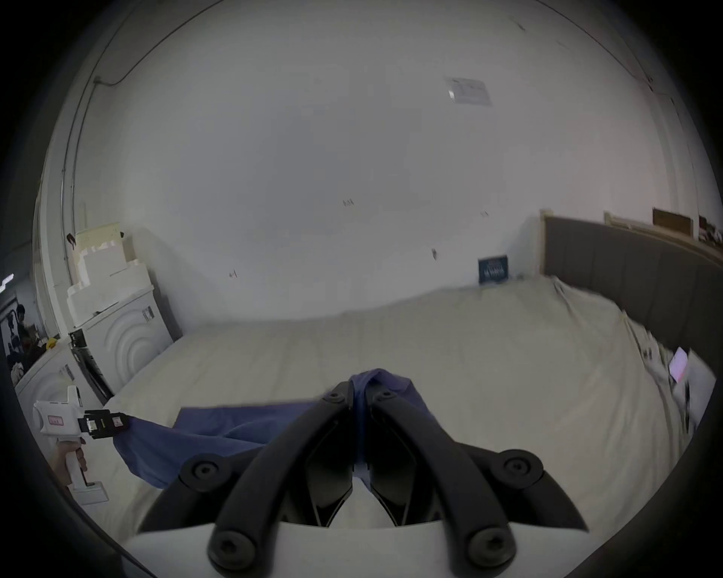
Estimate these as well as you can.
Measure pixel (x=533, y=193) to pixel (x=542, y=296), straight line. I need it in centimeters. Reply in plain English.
The distance is about 57.0 centimetres.
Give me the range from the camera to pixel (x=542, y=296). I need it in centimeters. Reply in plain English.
It's 62.9 centimetres away.
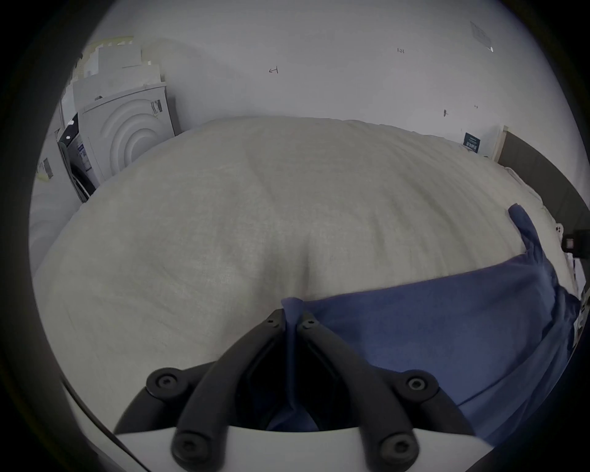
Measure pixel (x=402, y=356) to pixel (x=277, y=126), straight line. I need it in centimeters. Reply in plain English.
The distance is about 57.1 centimetres.
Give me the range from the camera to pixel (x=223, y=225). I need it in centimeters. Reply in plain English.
It's 15.3 centimetres away.
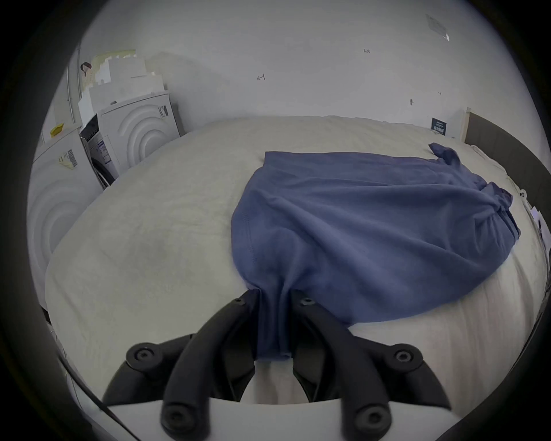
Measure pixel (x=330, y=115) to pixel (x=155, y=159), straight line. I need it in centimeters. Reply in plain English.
The distance is about 89.0 centimetres.
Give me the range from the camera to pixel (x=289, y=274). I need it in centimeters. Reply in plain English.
It's 11.5 centimetres away.
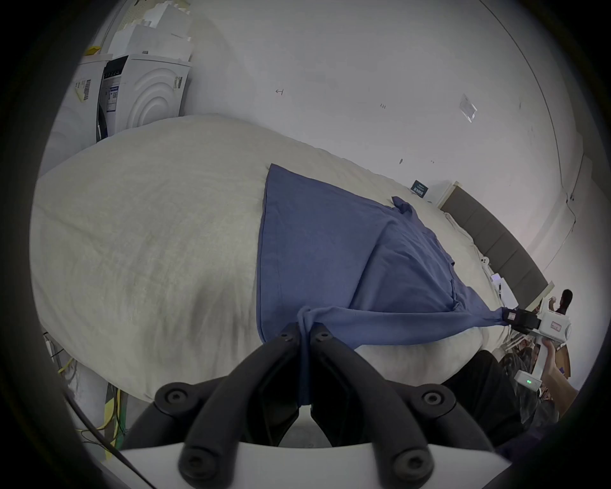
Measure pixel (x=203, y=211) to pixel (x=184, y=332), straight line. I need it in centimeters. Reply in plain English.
The distance is about 17.3 centimetres.
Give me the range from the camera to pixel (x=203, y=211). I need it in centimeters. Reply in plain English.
It's 23.5 centimetres away.
